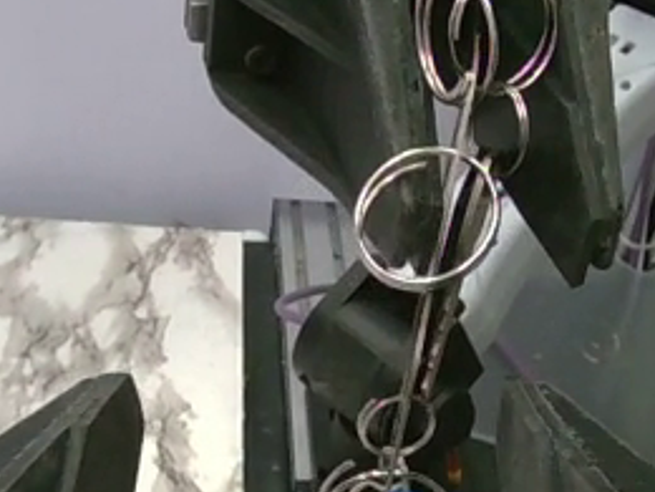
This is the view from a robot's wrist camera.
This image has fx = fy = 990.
which of the surface at 127,198 and the surface at 636,422 does the camera see from farther away
Answer:
the surface at 127,198
Which is farther from the spot the photo was taken from, the surface at 192,61 or the surface at 298,39?
Answer:
the surface at 192,61
Range to the surface at 59,364?
Answer:
63.3 centimetres
Say the depth of the surface at 175,316.
Answer:
68.7 centimetres
Distance of the surface at 298,39 relative to the surface at 127,198?
Answer:
60.9 centimetres
How far is the surface at 182,311 from where the picture was taken?
Answer:
69.4 centimetres
